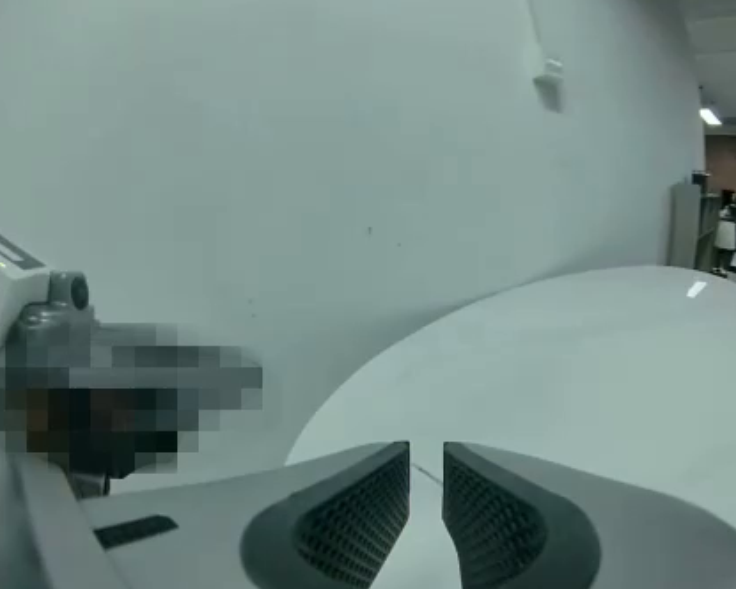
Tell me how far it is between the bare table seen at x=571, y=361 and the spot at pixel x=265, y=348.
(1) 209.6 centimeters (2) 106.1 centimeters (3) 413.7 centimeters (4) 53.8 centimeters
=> 4
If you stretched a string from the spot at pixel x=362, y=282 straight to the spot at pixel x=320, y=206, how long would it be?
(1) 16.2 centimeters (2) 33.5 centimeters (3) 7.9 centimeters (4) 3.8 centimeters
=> 1
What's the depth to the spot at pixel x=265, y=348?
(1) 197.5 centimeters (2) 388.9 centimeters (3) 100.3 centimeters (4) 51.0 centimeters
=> 4
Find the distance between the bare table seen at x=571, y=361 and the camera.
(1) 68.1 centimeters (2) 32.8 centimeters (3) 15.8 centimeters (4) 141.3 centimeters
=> 2
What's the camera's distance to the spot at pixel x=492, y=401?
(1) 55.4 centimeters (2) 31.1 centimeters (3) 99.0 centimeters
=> 2
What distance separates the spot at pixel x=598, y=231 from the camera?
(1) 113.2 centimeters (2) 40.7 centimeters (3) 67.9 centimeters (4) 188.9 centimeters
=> 3
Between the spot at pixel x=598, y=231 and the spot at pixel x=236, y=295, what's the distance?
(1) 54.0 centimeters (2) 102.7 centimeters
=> 2
